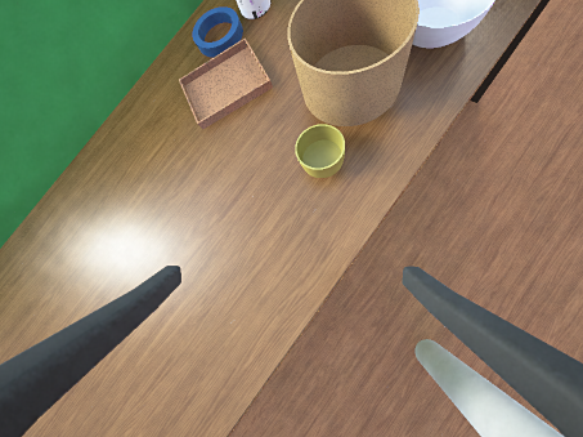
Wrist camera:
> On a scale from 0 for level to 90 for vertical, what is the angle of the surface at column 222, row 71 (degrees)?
2°
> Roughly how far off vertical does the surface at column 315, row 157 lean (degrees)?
90°
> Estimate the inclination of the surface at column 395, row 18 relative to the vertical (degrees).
0°
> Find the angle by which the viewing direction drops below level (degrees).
72°
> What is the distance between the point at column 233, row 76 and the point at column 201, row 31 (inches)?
6 in
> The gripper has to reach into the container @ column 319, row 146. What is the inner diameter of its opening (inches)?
3 in
